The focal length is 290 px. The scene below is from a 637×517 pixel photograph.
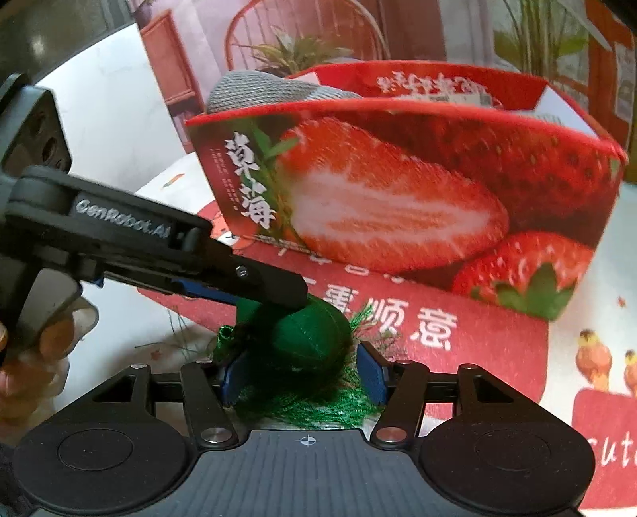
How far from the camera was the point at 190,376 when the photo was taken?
8.3 cm

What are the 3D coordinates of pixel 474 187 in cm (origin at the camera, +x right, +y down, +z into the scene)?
(8.9, -4.6, 13.3)

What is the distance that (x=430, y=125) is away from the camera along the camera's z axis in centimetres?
12.4

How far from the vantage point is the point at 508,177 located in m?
0.117

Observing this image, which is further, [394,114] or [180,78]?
[180,78]

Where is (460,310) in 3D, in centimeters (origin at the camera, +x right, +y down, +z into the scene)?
(10.8, 2.4, 18.6)

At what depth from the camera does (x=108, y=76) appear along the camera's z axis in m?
0.777

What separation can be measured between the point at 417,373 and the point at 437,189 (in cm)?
10.7

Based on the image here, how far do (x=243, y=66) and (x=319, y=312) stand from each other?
73.8 cm

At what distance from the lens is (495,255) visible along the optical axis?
15.3cm

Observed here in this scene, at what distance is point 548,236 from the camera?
12.1 cm

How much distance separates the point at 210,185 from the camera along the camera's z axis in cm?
26.3

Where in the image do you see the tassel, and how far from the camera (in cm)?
[318,402], 15.6 cm

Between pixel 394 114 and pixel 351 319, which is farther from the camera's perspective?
pixel 351 319

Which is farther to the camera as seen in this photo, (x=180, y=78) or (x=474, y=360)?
(x=180, y=78)

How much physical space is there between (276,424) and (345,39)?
2.117 ft

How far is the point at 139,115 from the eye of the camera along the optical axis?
0.945m

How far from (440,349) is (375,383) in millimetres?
93
